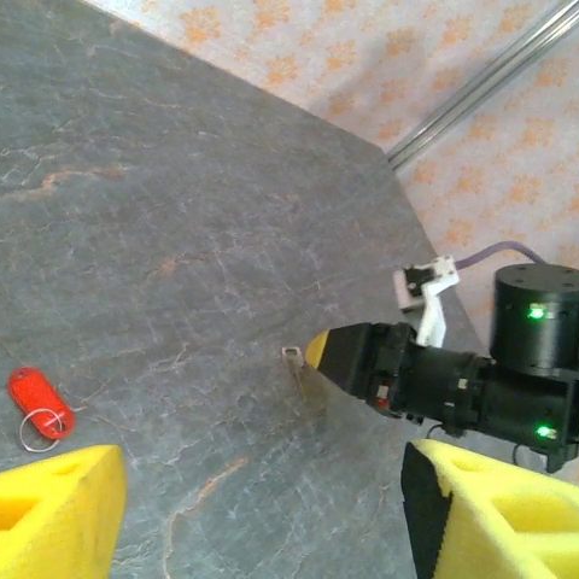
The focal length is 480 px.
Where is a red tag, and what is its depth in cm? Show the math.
Location: (35, 393)
Edge pixels: (16, 371), (64, 435)
Apparent size = sqrt((64 - 16)**2 + (435 - 371)**2) = 80 px
Physical size ~ 4.8 cm
Depth = focal length * physical size / apparent size = 480 * 4.8 / 80 = 28.8 cm
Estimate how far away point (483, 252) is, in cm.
80.6
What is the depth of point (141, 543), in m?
0.28
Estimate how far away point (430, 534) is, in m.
0.08
